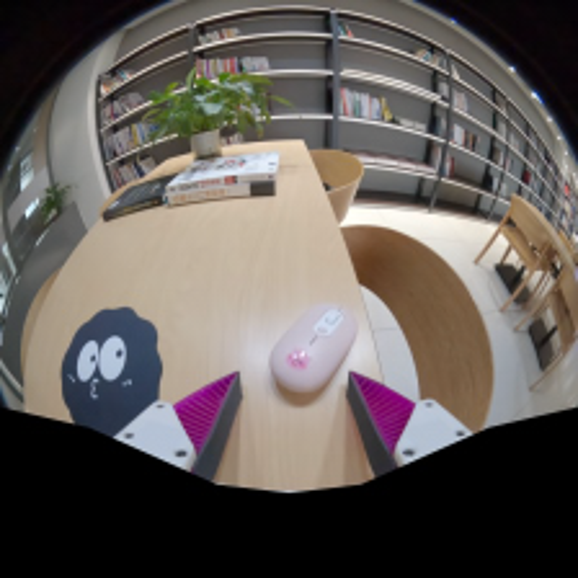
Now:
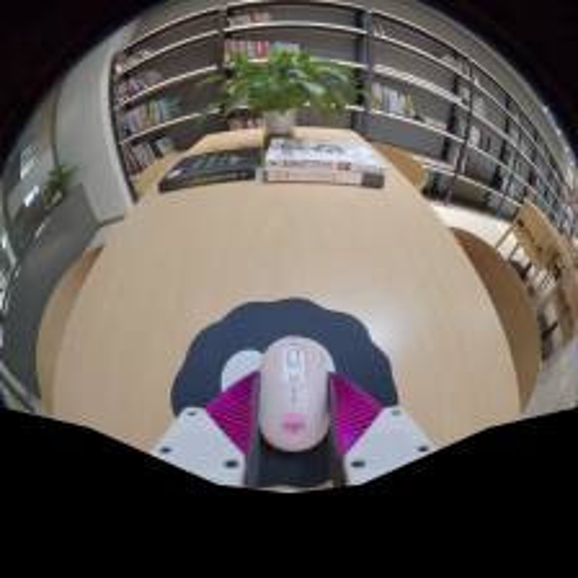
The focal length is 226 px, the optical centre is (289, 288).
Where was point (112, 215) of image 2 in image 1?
hidden
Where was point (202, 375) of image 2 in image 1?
[74, 353]
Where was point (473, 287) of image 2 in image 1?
[336, 296]
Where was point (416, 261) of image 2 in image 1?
[255, 269]
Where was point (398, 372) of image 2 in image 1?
[170, 379]
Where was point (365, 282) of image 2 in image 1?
[183, 293]
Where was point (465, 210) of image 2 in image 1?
[453, 215]
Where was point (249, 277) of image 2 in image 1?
[113, 290]
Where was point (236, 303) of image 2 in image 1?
[101, 309]
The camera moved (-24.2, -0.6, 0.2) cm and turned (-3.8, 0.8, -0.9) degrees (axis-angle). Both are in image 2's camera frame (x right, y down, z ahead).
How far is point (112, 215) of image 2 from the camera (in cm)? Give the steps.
Same point in image 1: hidden, so can't triangulate
Depth by eye ~ 178.4 cm
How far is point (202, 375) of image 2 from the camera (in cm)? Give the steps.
Same point in image 1: (74, 353)
Lens distortion: too large to triangulate
Depth by eye ~ 19.9 cm
